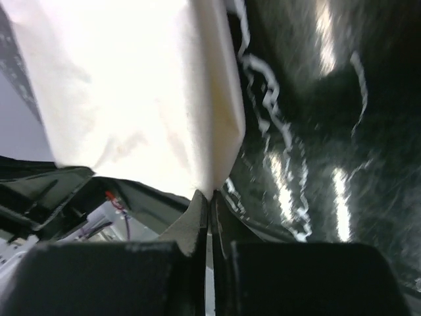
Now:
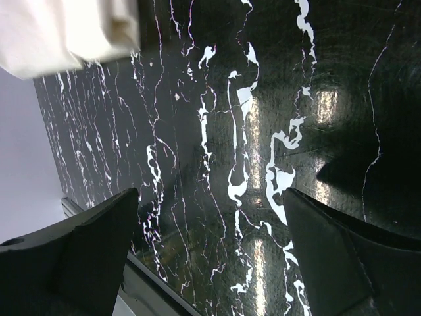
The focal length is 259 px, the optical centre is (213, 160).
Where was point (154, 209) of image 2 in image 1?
hidden
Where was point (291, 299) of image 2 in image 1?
[267, 126]
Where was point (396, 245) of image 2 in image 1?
on the gripper
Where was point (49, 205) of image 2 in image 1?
[44, 155]
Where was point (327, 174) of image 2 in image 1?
moved
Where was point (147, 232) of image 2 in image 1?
hidden
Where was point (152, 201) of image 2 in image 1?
hidden
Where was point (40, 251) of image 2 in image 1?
on the gripper
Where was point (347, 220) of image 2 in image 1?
on the gripper
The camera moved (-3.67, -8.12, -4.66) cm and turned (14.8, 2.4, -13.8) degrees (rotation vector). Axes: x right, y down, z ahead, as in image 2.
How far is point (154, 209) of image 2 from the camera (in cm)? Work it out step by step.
Same point in image 1: hidden, so can't triangulate
Depth by eye ≈ 33.0 cm
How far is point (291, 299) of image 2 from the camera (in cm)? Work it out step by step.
Same point in image 1: (267, 126)
Lens distortion: small
Without the rotation = (267, 126) rotated by (-14.8, -2.4, 13.8) degrees = (255, 205)
Shift in y = 205 − 299 = -94 px
Pixels from centre = 205 − 160 = 45 px
Depth = (focal length × move down − pixels from centre × move ahead) ÷ shift = (259 × (-8.12) − 45 × (-4.66)) ÷ (-94) = (-2103.08 − (-209.7)) ÷ (-94) = -1893.38 ÷ (-94) = 20.1 cm
